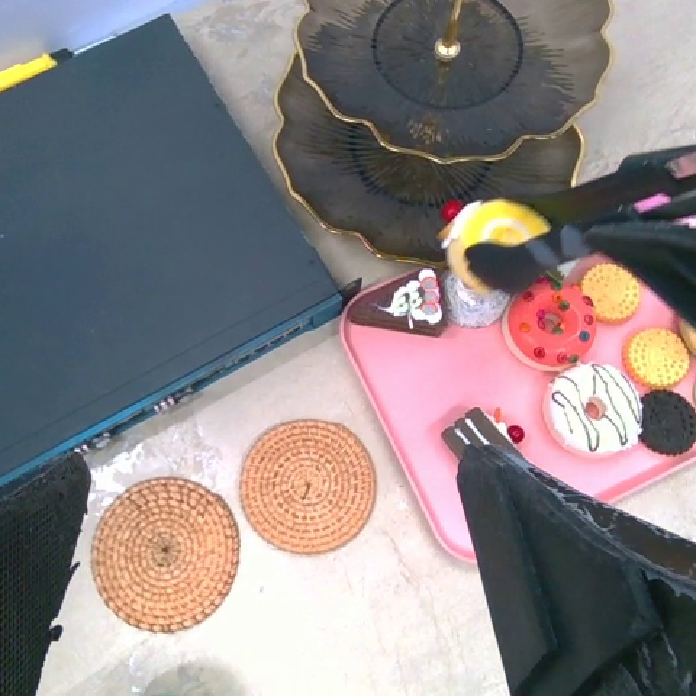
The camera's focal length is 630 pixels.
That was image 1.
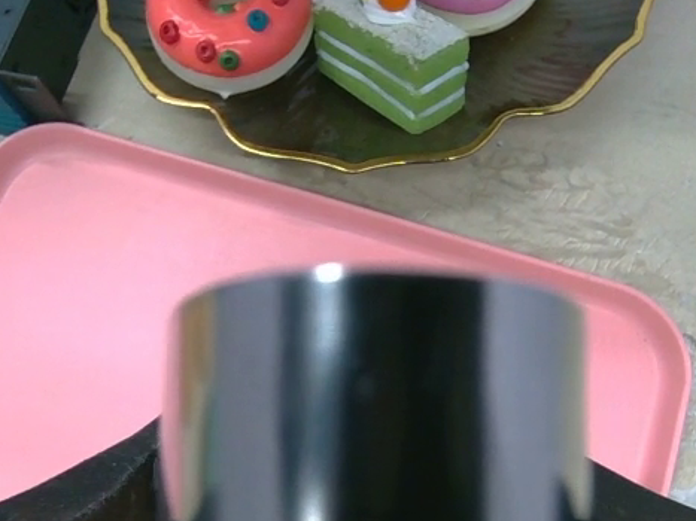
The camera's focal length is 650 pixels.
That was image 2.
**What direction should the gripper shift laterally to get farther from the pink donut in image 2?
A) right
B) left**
A

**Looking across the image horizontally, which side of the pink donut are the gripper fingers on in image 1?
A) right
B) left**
B

